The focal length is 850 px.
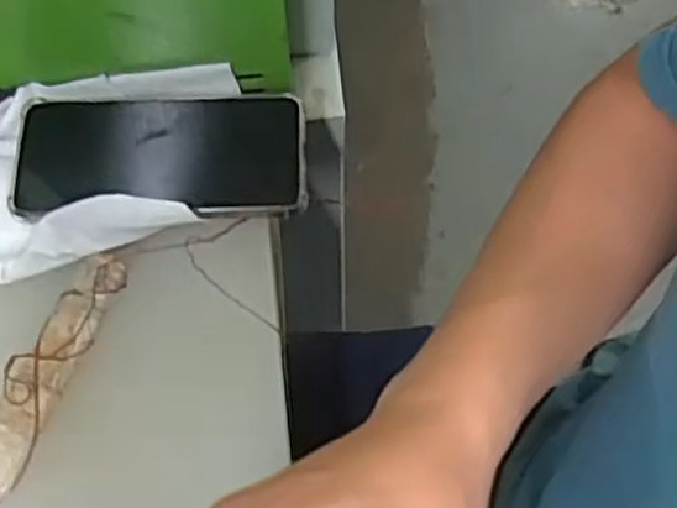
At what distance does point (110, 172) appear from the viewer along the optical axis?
0.570 m

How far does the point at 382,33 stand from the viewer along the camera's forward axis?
1.453 m

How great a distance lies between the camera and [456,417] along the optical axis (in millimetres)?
305

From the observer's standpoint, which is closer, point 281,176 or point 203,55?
point 203,55

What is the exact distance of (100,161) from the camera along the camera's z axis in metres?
0.563

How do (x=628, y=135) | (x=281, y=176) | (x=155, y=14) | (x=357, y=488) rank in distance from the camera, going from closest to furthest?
(x=357, y=488)
(x=628, y=135)
(x=155, y=14)
(x=281, y=176)

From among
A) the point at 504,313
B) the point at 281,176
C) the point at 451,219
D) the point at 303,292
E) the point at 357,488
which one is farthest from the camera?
the point at 451,219

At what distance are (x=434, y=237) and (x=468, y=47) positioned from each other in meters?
0.404

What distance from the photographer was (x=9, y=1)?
42.8 cm

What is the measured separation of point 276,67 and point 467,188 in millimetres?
902

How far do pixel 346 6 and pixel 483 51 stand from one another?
28.5cm

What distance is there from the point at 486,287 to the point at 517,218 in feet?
0.162

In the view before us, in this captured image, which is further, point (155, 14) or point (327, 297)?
point (327, 297)

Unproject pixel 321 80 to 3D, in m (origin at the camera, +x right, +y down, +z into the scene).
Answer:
(-0.011, -0.114, 0.563)

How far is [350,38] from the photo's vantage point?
56.68 inches

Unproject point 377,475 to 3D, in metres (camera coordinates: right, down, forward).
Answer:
(0.013, 0.073, 0.283)

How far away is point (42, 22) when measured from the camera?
44.5 centimetres

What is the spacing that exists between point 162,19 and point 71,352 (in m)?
0.184

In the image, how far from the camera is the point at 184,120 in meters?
0.537

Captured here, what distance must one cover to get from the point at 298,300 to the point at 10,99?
15.62 inches

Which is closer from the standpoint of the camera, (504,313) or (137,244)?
(504,313)

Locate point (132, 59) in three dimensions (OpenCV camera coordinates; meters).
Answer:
(-0.117, -0.110, 0.483)

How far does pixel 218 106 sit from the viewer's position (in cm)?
49.8
